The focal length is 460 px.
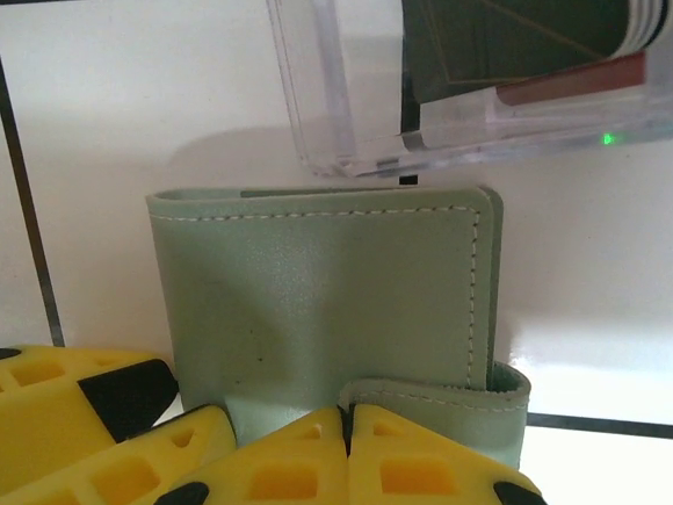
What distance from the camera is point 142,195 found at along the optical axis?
0.11 meters

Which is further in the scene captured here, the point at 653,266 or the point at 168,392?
the point at 168,392

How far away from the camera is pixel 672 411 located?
0.10 metres

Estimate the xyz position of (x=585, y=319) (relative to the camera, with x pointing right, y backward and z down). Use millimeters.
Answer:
(56, -103, 15)

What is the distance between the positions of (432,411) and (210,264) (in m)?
0.06

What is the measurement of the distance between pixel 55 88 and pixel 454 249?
0.10m

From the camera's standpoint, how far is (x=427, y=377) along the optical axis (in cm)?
9.3

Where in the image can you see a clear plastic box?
(339, 109)

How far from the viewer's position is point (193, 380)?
0.11 meters

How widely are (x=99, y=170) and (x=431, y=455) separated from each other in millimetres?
101

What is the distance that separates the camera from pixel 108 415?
11.2 centimetres

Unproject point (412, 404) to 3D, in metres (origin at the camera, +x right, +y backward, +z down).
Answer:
(0.015, -0.092, 0.031)

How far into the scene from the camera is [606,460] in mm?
112

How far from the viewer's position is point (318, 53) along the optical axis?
9.7 cm

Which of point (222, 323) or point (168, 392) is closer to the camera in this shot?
point (222, 323)

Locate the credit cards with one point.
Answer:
(513, 34)

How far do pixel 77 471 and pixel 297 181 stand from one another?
0.237 ft

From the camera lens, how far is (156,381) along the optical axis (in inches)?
4.74
